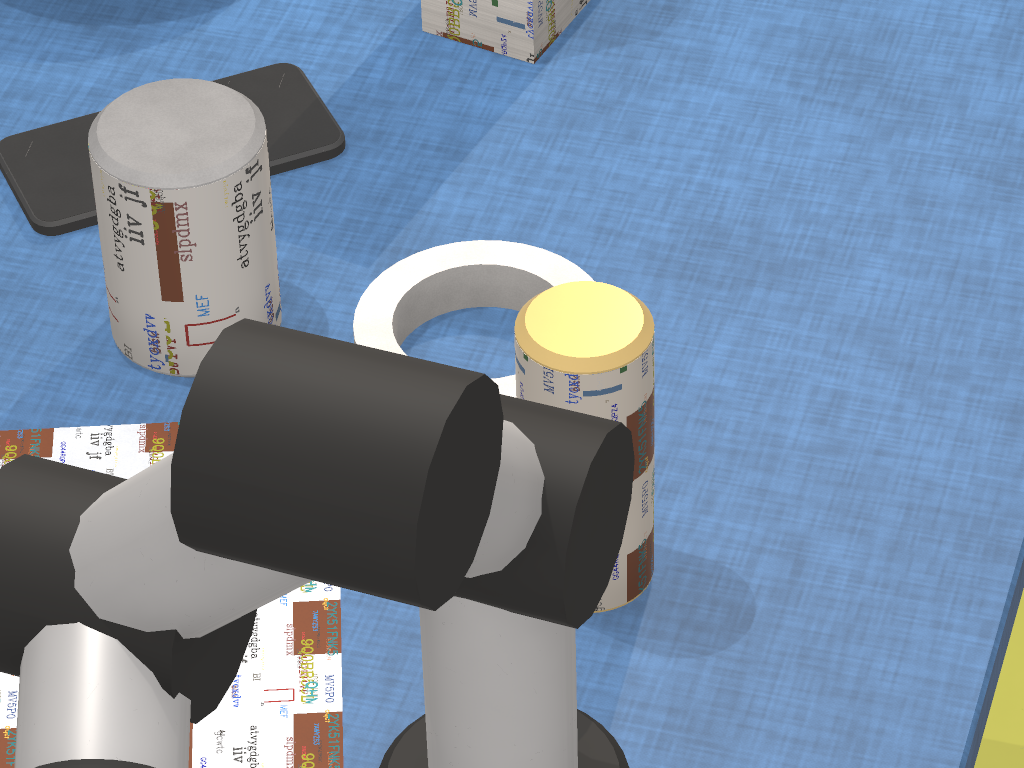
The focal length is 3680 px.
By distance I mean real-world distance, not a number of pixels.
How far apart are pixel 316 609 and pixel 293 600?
1.1 centimetres

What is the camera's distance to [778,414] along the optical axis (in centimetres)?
154.8

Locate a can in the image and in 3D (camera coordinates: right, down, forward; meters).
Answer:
(183, 219), at (-0.135, -0.068, 1.514)

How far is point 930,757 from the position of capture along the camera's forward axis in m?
1.40

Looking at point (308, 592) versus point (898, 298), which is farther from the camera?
point (898, 298)

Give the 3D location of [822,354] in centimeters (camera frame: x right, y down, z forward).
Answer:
(13.3, -1.3, 157.7)

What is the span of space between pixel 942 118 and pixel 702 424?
0.24 m

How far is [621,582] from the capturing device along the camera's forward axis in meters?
1.45

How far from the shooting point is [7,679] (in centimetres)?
144.1

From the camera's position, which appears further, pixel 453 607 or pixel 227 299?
pixel 227 299

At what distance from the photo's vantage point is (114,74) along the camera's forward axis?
1742 millimetres

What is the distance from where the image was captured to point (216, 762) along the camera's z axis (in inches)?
55.32

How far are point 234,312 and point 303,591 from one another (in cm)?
14.3

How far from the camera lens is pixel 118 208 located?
1.52m

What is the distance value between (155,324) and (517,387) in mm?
214

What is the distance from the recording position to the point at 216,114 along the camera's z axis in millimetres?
1533

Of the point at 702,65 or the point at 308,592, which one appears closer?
the point at 308,592

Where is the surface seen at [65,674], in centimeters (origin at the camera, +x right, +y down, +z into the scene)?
(-14.0, 9.1, 115.6)
